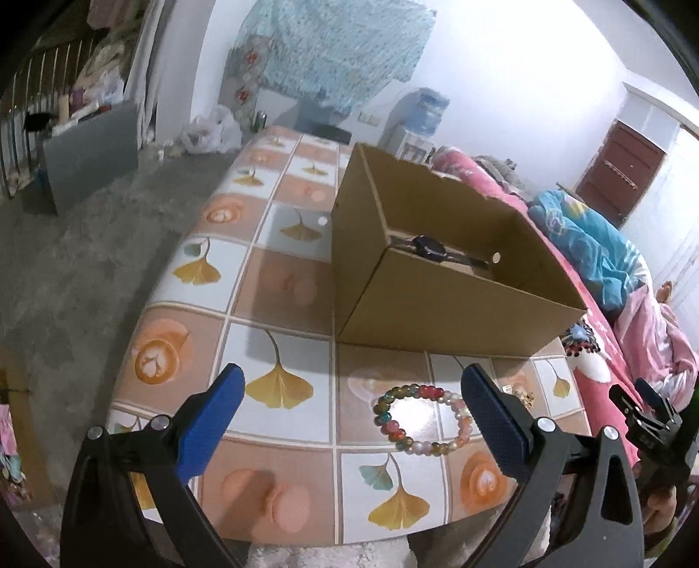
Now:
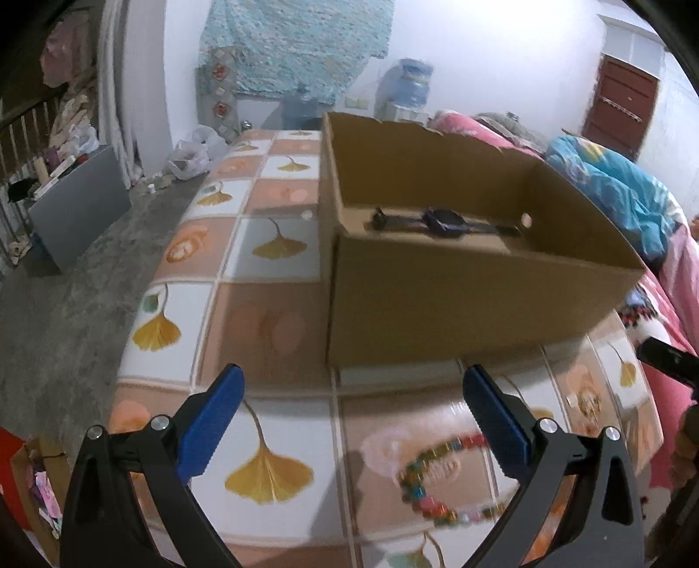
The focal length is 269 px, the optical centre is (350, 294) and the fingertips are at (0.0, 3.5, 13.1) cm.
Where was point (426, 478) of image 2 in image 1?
[392, 408]
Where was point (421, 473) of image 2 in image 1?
[389, 404]
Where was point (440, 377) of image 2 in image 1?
[408, 343]
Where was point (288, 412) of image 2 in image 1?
[300, 345]
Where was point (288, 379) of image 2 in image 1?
[302, 322]
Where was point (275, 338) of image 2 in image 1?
[295, 293]
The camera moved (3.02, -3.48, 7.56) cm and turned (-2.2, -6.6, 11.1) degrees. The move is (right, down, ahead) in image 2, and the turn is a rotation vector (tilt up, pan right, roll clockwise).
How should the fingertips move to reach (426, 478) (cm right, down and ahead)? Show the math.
Same point in image 1: (392, 408)
Lens distortion: too large to triangulate
Estimated depth ≈ 13.3 cm
Right of the camera ≈ 4.6 cm
Down from the camera ≈ 11.3 cm
Offset = (right, down, depth) - fingertips = (4.6, 11.3, 13.3) - (0.0, 3.5, 13.1) = (4.6, 7.8, 0.2) cm
Between the fingers? no
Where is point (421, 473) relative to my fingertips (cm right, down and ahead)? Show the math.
Same point in image 1: (389, 404)
Lens distortion: too large to triangulate
Estimated depth ≈ 13.6 cm
Right of the camera ≈ 4.4 cm
Down from the camera ≈ 11.1 cm
Offset = (right, down, depth) - fingertips = (4.4, 11.1, 13.6) - (0.0, 3.5, 13.1) = (4.4, 7.6, 0.5) cm
Between the fingers? no
